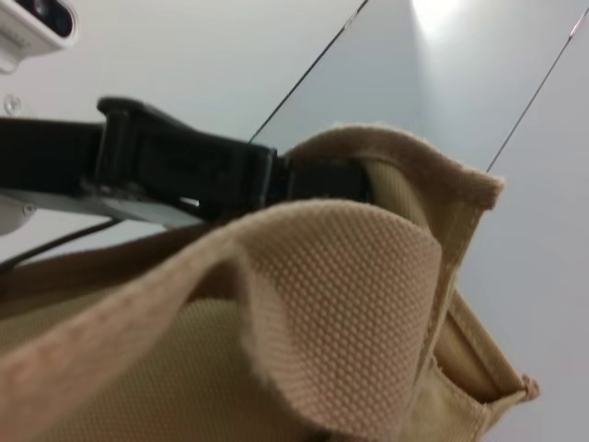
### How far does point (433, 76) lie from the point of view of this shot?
~75.9 centimetres

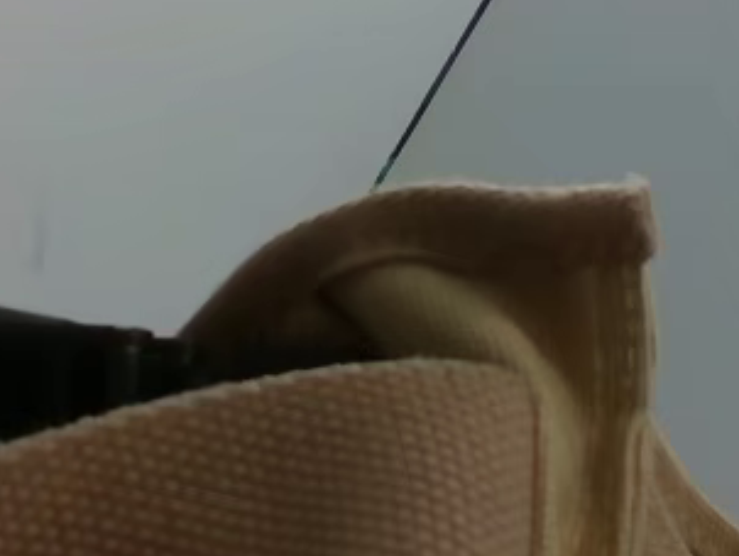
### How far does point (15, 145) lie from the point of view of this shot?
~79.5 centimetres

